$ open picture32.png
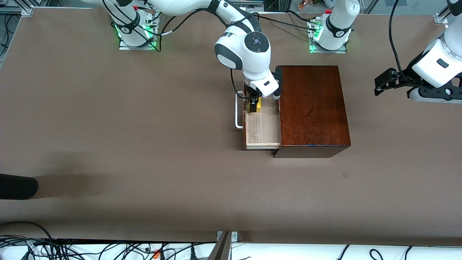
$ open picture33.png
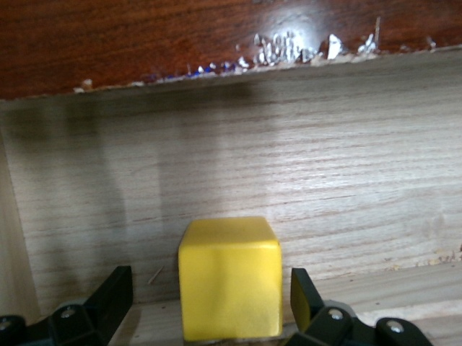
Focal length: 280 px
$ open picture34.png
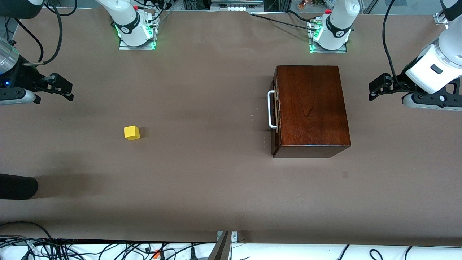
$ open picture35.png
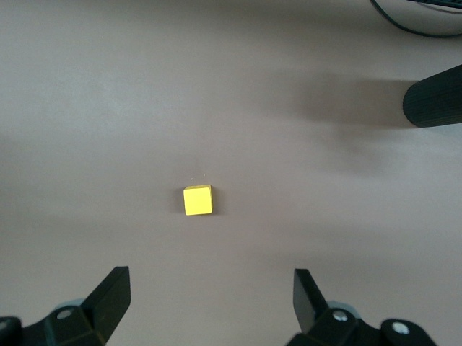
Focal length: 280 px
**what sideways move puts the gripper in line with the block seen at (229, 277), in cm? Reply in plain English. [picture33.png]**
Measured left/right from the fingertips, the block seen at (229, 277) sits 0.9 cm to the right.

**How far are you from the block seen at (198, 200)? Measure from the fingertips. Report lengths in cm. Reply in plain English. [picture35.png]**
The Euclidean distance from the gripper fingertips to the block seen at (198, 200) is 36.6 cm.

